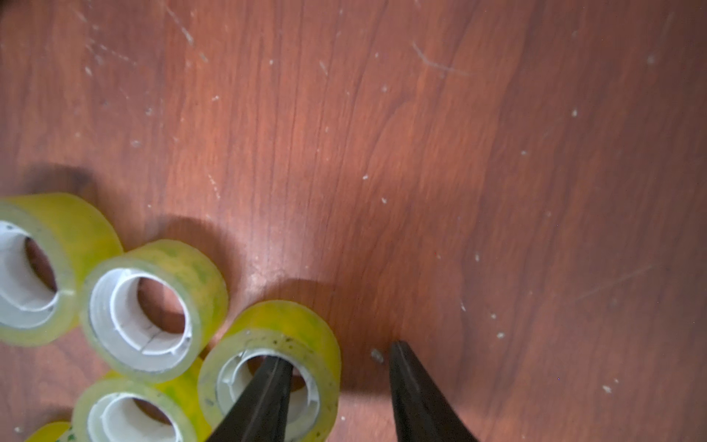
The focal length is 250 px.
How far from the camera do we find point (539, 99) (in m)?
0.077

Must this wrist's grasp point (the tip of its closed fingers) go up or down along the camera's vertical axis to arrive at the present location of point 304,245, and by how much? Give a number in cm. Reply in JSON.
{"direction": "up", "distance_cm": 4.1}

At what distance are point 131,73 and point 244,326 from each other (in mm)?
87

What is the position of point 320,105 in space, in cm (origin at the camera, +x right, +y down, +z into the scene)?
(-0.8, -3.4, 8.1)

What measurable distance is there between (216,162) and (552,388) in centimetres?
14.7

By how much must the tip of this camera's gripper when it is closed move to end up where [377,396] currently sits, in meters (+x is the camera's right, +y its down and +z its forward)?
(0.013, 0.016, 0.004)

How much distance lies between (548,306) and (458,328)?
0.032 metres

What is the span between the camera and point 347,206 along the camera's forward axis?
0.283 ft

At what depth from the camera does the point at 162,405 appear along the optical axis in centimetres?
8.7

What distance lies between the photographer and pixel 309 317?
0.297 ft

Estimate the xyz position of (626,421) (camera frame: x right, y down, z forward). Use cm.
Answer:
(10.8, 7.3, 9.5)

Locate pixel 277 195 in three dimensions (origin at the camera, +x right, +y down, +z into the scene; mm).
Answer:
(-24, -8, 87)

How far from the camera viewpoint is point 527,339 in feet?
0.299

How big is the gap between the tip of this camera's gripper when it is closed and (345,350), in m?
0.003

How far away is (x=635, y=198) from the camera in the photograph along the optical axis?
0.080 meters

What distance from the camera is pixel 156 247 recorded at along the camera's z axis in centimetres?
8.6

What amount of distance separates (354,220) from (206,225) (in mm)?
54

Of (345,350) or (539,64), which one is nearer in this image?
(539,64)

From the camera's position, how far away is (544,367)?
0.093m

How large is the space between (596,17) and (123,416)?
0.685 feet

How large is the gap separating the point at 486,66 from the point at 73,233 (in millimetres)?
143

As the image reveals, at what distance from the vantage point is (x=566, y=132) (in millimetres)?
78

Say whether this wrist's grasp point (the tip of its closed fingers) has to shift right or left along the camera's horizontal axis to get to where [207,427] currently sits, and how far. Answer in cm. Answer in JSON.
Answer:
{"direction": "left", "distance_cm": 5.2}
